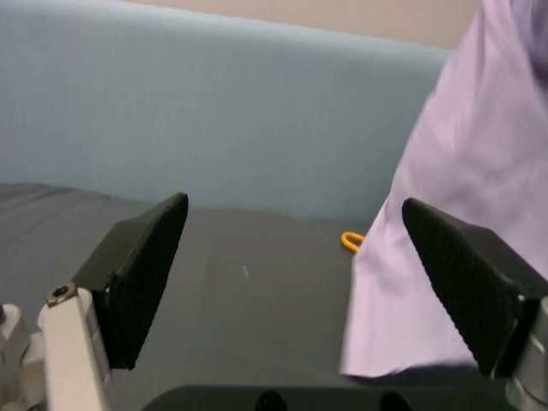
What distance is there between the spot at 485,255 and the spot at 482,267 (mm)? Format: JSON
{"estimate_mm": 3}

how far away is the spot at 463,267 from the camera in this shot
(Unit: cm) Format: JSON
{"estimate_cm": 9.3}

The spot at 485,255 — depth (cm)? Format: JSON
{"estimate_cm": 8.6}

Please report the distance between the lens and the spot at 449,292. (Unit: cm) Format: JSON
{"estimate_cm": 9.9}

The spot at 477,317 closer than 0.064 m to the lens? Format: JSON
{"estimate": false}

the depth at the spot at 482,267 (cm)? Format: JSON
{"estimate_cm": 8.5}

